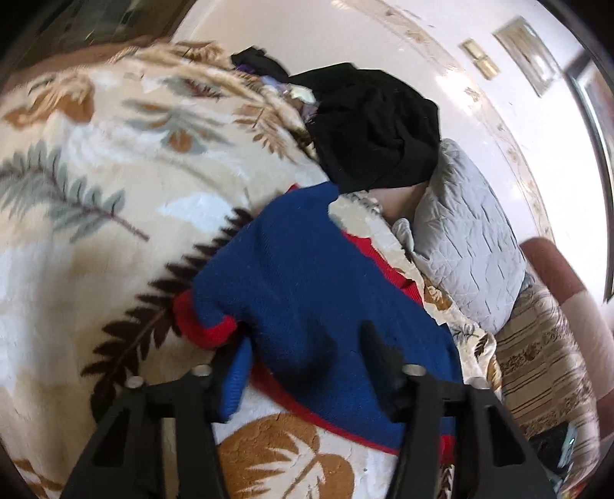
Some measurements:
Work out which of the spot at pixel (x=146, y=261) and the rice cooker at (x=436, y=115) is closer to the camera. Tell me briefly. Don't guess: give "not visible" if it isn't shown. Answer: not visible
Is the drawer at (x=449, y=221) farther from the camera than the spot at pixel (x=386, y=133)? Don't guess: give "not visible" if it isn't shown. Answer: not visible
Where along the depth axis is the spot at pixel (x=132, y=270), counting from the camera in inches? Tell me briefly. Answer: The depth is 4.6 in.
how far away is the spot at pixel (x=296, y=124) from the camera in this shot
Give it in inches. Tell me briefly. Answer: 16.0 in.
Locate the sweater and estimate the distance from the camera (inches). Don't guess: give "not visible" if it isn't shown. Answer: (x=307, y=292), 6.5 in
